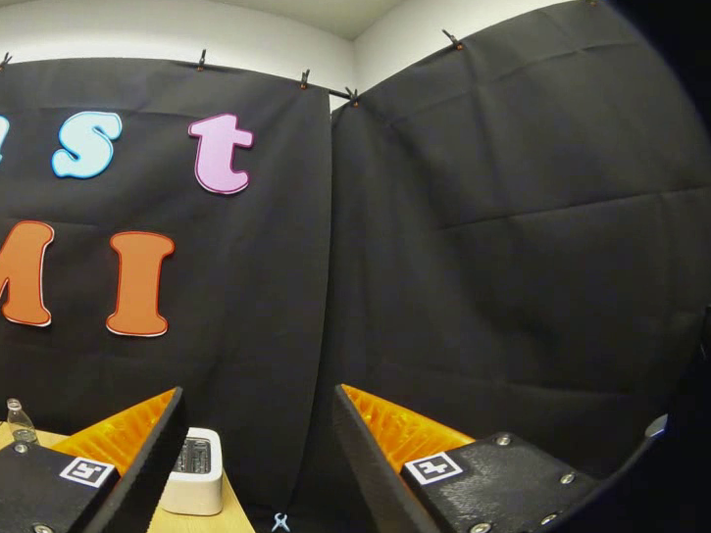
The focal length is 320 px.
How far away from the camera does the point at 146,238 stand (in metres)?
0.636

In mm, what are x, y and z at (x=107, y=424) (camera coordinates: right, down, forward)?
(-88, 74, 79)

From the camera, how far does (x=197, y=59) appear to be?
2.607 ft

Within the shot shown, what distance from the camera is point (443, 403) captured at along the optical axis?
23.76 inches

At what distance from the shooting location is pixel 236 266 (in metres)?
0.768

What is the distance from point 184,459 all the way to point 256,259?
0.583 meters

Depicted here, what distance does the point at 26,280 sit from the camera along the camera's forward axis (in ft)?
1.427

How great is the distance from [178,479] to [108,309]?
50.1cm

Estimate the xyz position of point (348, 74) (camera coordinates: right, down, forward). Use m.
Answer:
(0.074, -1.703, 2.090)

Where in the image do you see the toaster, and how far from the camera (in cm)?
(195, 471), 34.4 cm

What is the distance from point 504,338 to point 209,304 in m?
0.682

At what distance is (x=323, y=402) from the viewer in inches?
34.05

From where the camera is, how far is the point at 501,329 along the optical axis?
1.829 ft

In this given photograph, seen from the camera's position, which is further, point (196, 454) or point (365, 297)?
point (365, 297)

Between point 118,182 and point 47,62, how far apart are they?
71.1cm

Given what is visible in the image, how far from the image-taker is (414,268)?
76.2 centimetres

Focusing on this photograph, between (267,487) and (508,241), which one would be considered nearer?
(508,241)

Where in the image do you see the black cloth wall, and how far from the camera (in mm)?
[511,236], 569 mm

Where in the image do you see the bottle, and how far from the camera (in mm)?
(21, 422), 252 mm
